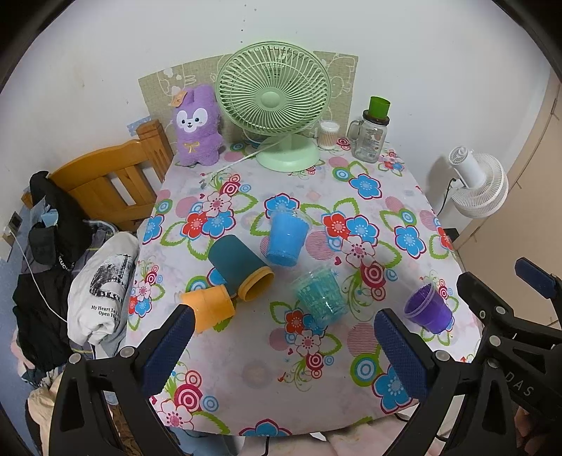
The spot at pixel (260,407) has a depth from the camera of 256 mm.
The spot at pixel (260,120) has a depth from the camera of 367 mm.
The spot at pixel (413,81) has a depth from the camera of 423 mm.
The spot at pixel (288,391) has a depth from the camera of 271 mm.
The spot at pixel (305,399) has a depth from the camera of 263 mm.
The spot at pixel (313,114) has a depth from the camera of 366 mm.
